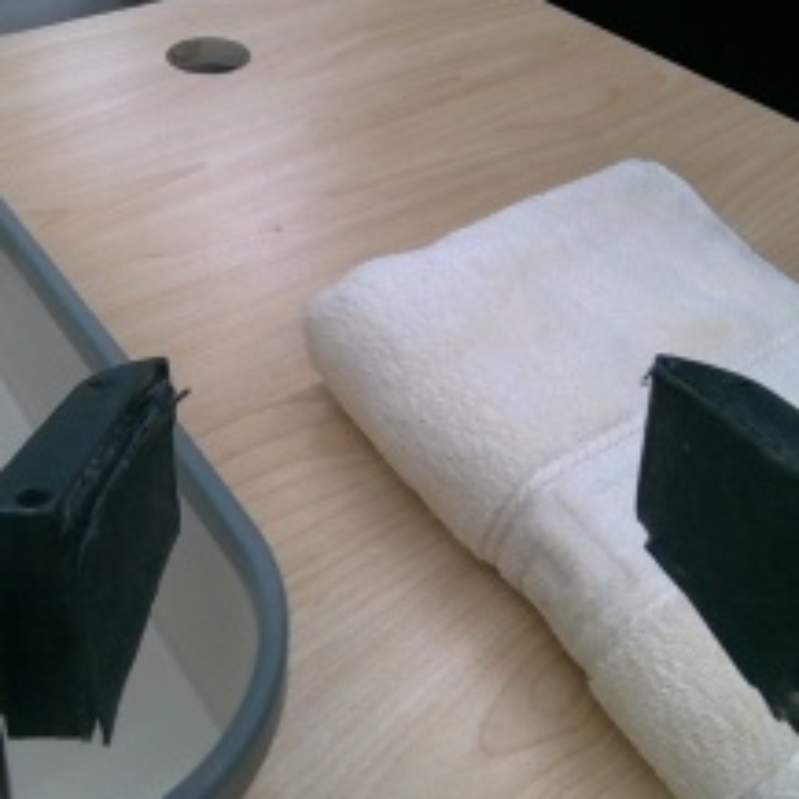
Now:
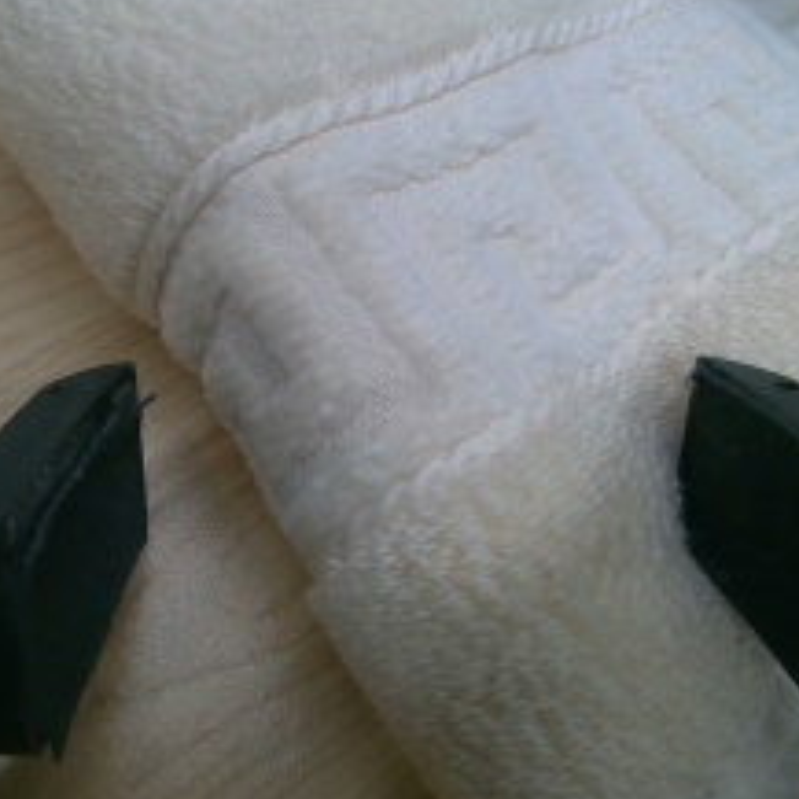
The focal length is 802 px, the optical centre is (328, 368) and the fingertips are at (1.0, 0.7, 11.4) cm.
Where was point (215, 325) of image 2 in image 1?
[531, 559]
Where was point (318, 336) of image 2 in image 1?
[582, 565]
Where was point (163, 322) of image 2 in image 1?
[500, 559]
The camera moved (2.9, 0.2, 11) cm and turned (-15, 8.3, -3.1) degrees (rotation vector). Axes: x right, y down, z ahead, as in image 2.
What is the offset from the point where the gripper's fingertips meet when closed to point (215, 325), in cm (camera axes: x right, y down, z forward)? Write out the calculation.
Same point in image 1: (531, 559)
Lens distortion: small
With the camera's turn undone = (531, 559) rotated by (15, -8.3, 3.1) degrees = (402, 350)
Disparity in x = 402 − 215 = 187 px
Pixels from centre = 402 − 328 = 74 px
Depth = (focal length × move right − pixels from centre × move ahead) / disparity = (802 × 2.9 − 74 × 11) / 187 = (2325.8 − 814) / 187 = 1511.8 / 187 = 8.1 cm
Right of the camera = (x − centre x) × depth / focal length = (215 − 328) × 8.1 / 802 = -1.1 cm
Down from the camera = (y − centre y) × depth / focal length = (325 − 368) × 8.1 / 802 = -0.4 cm
Offset = (right, down, depth) − fingertips = (-1.1, -0.4, 8.1) − (1.0, 0.7, 11.4) = (-2.1, -1.1, -3.3) cm
Would the fingertips close on that exact spot? no
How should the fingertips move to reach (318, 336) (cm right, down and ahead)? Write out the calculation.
Same point in image 1: (582, 565)
Lens distortion: small
With the camera's turn undone = (582, 565) rotated by (15, -8.3, 3.1) degrees = (448, 358)
Disparity in x = 448 − 318 = 130 px
Pixels from centre = 448 − 328 = 120 px
Depth = (focal length × move right − pixels from centre × move ahead) / disparity = (802 × 2.9 − 120 × 11) / 130 = (2325.8 − 1320) / 130 = 1005.8 / 130 = 7.7 cm
Right of the camera = (x − centre x) × depth / focal length = (318 − 328) × 7.7 / 802 = -0.1 cm
Down from the camera = (y − centre y) × depth / focal length = (336 − 368) × 7.7 / 802 = -0.3 cm
Offset = (right, down, depth) − fingertips = (-0.1, -0.3, 7.7) − (1.0, 0.7, 11.4) = (-1.1, -1.0, -3.7) cm
Would the fingertips close on that exact spot? no
